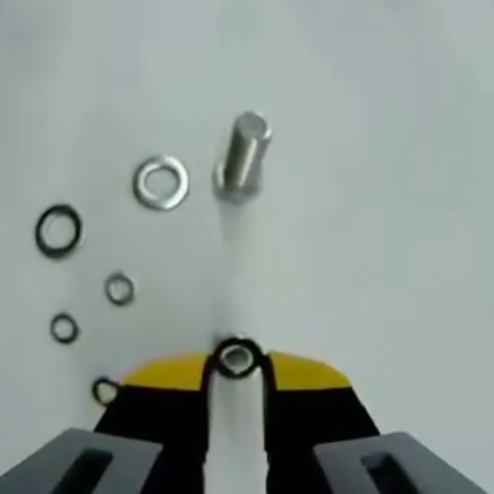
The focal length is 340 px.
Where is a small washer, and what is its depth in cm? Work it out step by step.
Pixel: (156, 164)
Endpoints: (134, 183), (189, 183)
Span in pixels = 189 - 134 = 55 px
True span ≈ 3.5 cm
Depth = focal length × true span / span in pixels = 340 × 3.5 / 55 = 21.6 cm
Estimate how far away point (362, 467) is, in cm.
4.7
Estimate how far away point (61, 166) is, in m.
0.210
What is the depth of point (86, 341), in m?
0.176
